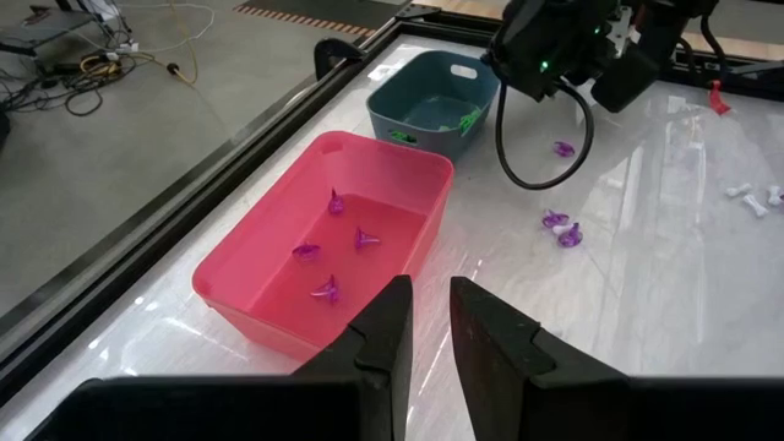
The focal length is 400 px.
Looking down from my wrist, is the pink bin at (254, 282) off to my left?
yes
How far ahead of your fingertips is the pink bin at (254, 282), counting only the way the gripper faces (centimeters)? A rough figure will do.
18 centimeters
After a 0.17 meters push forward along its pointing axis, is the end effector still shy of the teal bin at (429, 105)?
yes
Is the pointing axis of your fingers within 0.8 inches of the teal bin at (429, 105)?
no
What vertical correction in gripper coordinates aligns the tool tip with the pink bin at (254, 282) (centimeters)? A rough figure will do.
down: 9 centimeters
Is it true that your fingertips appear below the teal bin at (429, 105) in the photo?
yes
